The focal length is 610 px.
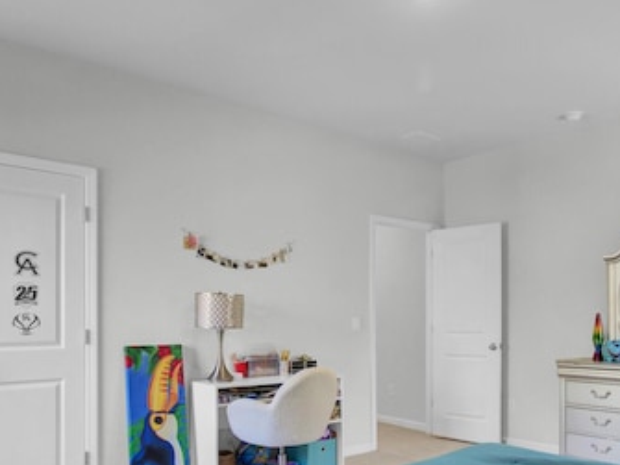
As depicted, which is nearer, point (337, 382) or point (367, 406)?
point (337, 382)

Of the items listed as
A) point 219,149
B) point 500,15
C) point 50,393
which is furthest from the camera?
point 219,149

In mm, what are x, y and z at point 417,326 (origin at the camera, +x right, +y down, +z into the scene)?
(1125, 989, 6256)

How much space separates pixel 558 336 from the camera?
470cm

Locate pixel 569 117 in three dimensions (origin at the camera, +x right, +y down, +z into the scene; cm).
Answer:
(194, -86, 444)

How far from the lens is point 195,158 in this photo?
442 centimetres

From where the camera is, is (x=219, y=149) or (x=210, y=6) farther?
(x=219, y=149)

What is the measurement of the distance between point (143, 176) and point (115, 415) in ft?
4.94

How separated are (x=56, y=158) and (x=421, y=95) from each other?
90.1 inches

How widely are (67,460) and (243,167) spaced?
2.21 m

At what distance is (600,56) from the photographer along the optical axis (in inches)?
136

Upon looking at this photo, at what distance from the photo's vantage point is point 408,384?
6.25 meters

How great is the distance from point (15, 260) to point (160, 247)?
81 centimetres

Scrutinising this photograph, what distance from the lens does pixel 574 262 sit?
183 inches

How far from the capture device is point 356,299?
511 cm

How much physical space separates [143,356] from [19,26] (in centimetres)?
193

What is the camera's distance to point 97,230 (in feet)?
13.1

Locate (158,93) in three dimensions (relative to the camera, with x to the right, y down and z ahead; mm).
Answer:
(-955, -885, 4322)

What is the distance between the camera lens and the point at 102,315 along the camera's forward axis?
3.96m

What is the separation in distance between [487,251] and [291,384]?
2416 mm

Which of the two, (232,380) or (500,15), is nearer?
(500,15)

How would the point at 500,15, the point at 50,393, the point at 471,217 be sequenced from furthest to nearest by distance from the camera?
1. the point at 471,217
2. the point at 50,393
3. the point at 500,15

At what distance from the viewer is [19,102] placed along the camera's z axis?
3.84 meters
